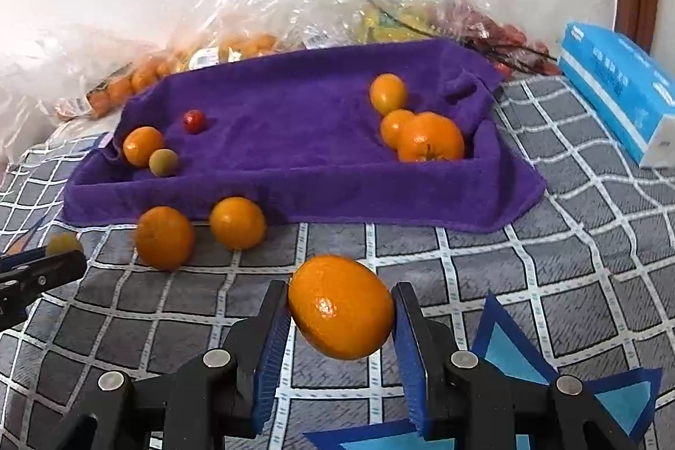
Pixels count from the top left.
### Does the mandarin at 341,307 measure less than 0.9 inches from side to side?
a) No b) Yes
a

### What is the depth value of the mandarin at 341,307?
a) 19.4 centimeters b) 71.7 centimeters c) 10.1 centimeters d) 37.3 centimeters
c

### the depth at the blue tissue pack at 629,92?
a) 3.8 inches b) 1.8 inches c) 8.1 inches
c

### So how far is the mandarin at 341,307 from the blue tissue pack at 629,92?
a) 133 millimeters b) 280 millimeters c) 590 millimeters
b

